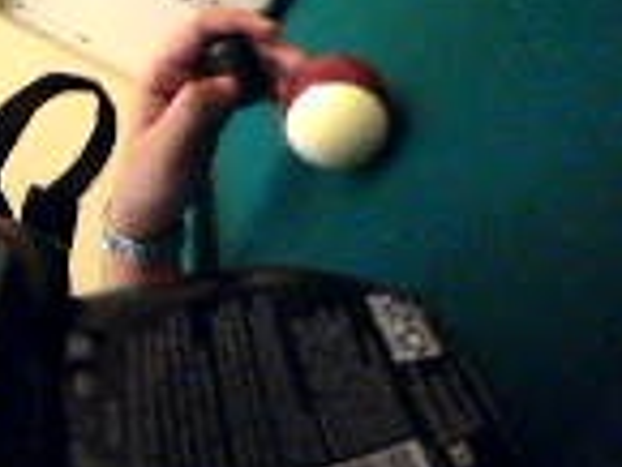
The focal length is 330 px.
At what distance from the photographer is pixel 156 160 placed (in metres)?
0.173

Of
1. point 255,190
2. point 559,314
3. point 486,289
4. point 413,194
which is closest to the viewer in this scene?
point 559,314

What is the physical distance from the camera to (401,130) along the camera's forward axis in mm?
158

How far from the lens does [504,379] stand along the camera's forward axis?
88mm

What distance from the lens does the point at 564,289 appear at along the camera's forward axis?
0.254 ft

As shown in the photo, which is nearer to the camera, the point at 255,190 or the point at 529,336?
the point at 529,336

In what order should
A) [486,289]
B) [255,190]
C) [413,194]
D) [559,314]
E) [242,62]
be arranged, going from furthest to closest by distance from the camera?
[255,190] → [242,62] → [413,194] → [486,289] → [559,314]

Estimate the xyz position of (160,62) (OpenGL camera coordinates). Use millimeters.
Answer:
(-109, 112, -196)

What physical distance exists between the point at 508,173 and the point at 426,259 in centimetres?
4.6

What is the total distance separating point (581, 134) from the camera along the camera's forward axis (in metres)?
0.078

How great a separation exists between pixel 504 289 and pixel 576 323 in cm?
2.7

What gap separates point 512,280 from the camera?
9.3 centimetres

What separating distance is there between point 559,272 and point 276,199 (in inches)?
8.44

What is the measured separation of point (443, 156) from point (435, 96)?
36 millimetres

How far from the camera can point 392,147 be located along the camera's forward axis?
0.160 meters

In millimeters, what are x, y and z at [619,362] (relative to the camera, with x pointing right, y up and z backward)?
(76, -40, -59)

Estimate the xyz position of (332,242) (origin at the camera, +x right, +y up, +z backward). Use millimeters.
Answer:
(12, -5, -184)

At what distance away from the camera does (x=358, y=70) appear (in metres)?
0.146

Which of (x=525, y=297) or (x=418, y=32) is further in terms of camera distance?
(x=418, y=32)

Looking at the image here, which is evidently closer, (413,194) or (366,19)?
(413,194)

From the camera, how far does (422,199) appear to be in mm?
135
